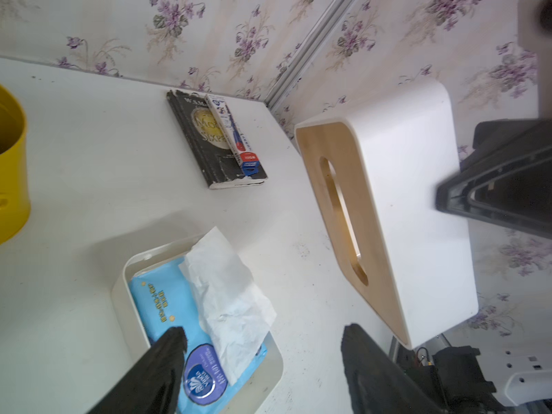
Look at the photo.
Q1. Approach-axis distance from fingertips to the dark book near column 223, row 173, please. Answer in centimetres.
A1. 34.9 cm

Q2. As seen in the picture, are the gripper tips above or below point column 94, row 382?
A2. above

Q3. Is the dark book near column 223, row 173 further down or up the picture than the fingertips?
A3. up

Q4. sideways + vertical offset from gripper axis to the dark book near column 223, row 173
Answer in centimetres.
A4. left: 8.0 cm, down: 6.0 cm

